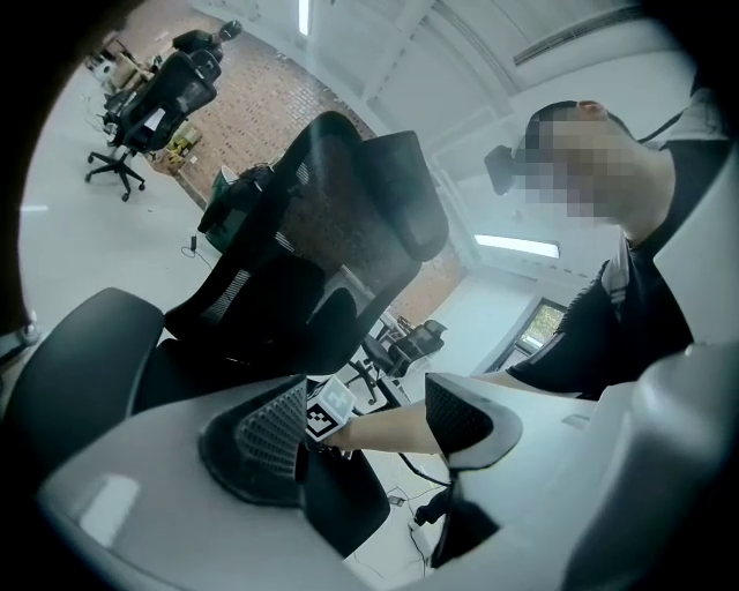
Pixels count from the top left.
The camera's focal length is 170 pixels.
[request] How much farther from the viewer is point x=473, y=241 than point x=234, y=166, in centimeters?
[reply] approximately 124cm
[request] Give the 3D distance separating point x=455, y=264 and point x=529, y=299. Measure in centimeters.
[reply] approximately 149cm
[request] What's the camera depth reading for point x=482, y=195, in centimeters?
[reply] approximately 198cm
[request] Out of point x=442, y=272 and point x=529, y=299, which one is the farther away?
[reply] point x=442, y=272
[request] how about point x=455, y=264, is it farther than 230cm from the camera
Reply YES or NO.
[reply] YES
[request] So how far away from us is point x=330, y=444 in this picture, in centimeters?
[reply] approximately 28cm
